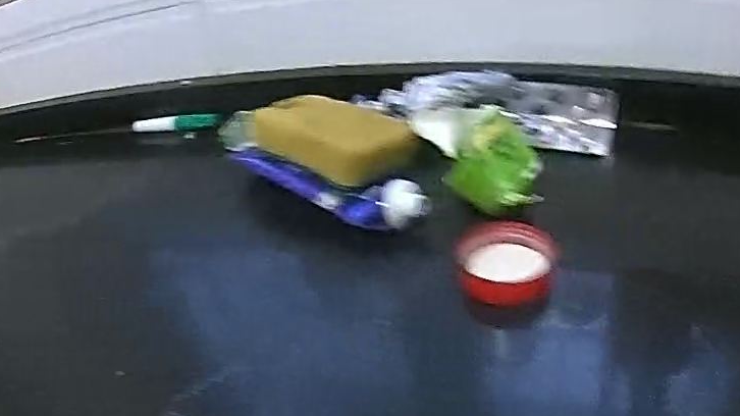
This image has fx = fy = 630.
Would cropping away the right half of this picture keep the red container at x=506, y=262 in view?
No.
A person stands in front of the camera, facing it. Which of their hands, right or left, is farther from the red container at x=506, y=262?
Right.
